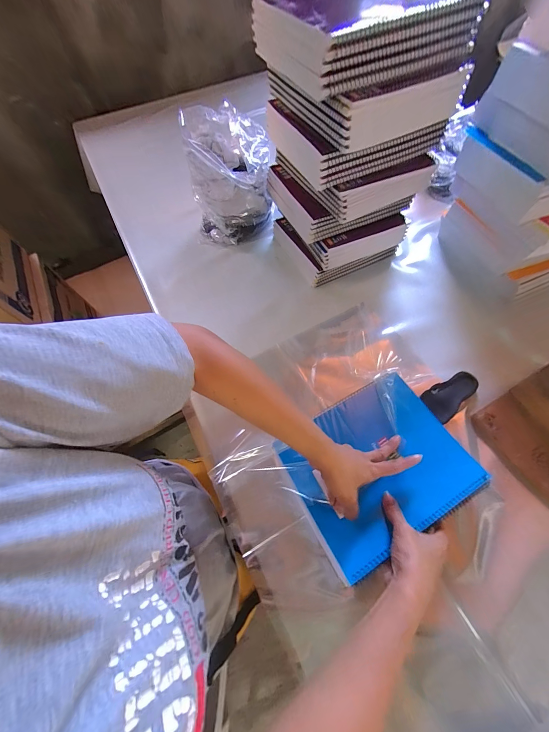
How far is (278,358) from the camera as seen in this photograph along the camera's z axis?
57.7cm

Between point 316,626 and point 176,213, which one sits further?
point 176,213

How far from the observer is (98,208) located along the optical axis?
131.1 cm

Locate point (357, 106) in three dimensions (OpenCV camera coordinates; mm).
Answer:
(107, -335, 349)

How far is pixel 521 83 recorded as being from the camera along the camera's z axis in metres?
0.43

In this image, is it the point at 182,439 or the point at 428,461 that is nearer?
the point at 428,461

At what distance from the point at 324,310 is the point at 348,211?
0.662 ft

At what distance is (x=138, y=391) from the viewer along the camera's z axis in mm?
227

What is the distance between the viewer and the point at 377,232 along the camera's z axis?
57.0cm

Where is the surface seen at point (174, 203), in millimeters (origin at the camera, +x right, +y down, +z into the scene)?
(-295, -484, 821)

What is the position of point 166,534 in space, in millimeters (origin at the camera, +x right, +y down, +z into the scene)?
(-90, 141, 241)

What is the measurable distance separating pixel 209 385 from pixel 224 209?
50.5 centimetres

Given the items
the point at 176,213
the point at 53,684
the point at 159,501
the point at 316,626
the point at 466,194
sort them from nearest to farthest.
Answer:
the point at 53,684
the point at 159,501
the point at 316,626
the point at 466,194
the point at 176,213

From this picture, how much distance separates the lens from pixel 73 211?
1.27 m

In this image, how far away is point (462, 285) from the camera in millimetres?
643

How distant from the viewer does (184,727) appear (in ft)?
0.60

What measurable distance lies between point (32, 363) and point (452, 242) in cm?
81.9

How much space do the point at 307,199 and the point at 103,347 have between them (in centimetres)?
50.8

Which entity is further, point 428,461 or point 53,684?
point 428,461

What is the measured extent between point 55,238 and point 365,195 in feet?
4.80

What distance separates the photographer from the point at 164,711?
0.18 metres

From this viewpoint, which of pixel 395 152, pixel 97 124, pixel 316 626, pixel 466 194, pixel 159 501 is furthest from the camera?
pixel 97 124

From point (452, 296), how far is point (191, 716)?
0.75 m
